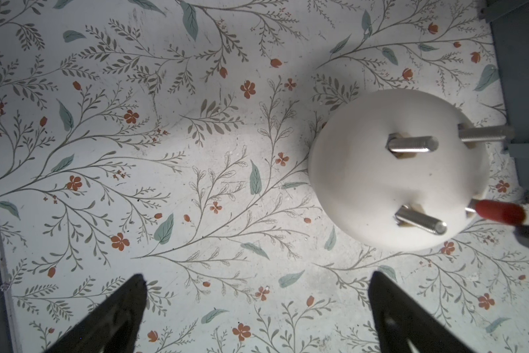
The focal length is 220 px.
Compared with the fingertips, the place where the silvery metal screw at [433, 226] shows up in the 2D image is higher.
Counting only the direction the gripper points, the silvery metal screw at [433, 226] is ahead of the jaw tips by 0.9 in.
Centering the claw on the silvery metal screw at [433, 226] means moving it 3.6 in right and 0.4 in up.
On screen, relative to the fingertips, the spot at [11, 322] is lower.
